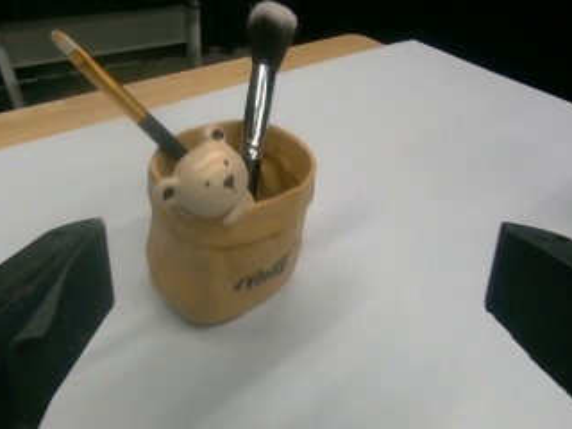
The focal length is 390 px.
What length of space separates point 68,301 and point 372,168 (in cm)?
27.9

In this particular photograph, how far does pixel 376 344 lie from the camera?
204 millimetres

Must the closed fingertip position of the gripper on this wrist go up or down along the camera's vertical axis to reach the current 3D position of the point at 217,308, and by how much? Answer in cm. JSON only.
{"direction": "down", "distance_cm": 3.7}

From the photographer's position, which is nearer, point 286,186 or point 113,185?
point 286,186

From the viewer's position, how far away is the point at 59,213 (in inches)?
9.53

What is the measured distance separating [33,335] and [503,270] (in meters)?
0.09

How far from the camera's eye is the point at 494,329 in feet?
0.72

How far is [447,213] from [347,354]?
14.5cm

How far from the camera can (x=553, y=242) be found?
3.25 inches

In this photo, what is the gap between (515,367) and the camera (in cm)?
20.5

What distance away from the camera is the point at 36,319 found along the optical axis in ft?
0.20

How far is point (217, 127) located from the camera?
14.1cm

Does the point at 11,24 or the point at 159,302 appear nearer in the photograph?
the point at 159,302

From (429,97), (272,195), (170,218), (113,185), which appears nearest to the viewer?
(170,218)

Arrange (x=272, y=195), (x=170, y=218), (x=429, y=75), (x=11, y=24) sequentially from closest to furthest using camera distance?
(x=170, y=218) < (x=272, y=195) < (x=429, y=75) < (x=11, y=24)

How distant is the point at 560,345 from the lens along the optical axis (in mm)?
77

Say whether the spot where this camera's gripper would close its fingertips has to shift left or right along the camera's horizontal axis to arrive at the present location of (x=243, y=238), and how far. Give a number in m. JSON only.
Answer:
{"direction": "left", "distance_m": 0.020}

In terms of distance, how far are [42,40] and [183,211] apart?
159.2cm

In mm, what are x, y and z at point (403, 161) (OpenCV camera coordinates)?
(97, -44, 333)

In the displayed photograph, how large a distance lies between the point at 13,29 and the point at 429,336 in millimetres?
1621

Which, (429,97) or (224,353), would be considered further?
(429,97)

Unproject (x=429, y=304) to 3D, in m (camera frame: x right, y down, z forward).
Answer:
(0.082, 0.052, 0.227)

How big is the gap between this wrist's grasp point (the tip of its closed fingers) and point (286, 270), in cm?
9.3

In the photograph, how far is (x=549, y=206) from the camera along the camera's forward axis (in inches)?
12.21

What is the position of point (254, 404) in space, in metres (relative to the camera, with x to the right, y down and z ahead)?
(-0.014, 0.086, 0.173)

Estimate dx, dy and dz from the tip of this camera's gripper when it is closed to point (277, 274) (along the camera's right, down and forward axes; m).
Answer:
(-0.006, 0.023, 0.083)

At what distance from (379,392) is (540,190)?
237 mm
